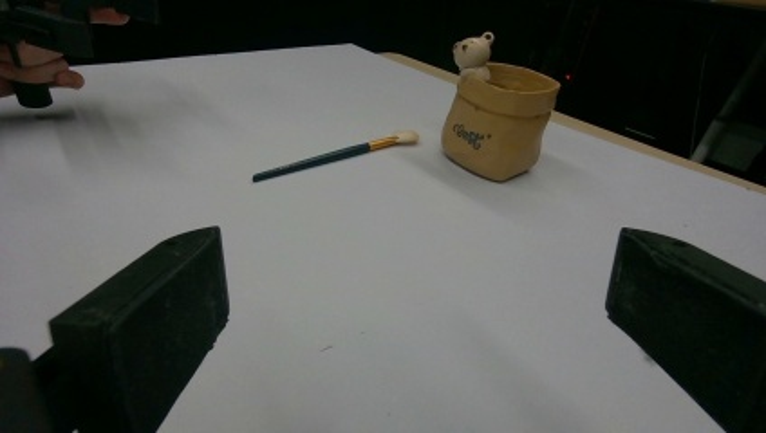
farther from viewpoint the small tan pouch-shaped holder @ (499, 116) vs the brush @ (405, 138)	brush
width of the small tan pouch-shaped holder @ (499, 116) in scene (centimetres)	7.5
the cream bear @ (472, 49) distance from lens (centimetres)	29.8
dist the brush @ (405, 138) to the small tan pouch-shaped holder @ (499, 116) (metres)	0.100
